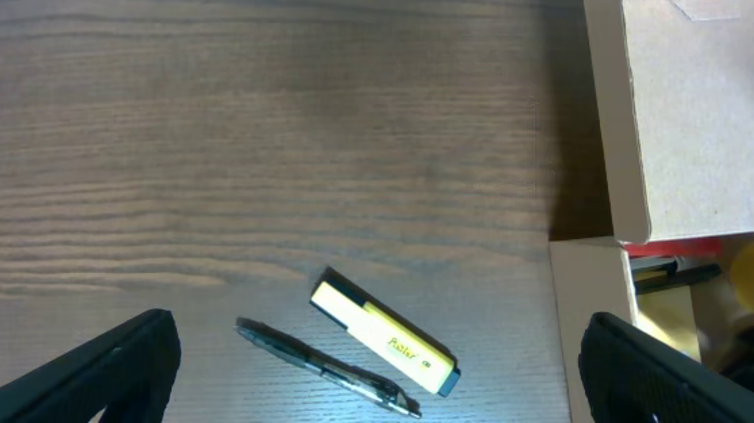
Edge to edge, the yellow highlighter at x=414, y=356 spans 2.5 cm.
